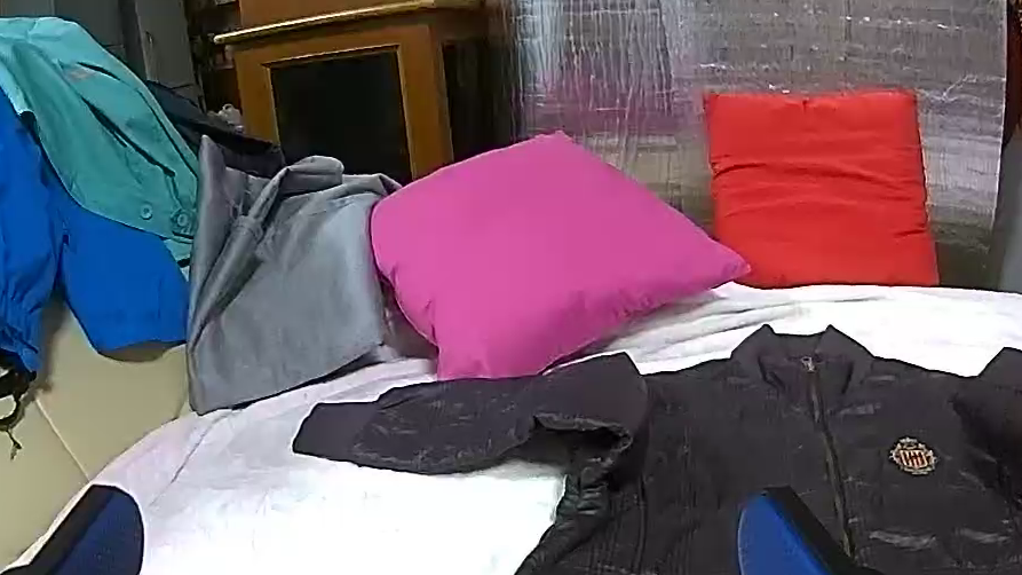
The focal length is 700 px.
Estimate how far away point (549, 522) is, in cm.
53.8
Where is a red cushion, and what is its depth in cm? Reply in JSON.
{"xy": [814, 182], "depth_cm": 102.3}
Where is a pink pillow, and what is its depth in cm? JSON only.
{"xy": [522, 254], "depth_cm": 79.0}
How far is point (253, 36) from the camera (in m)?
1.194
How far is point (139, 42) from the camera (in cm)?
415.2
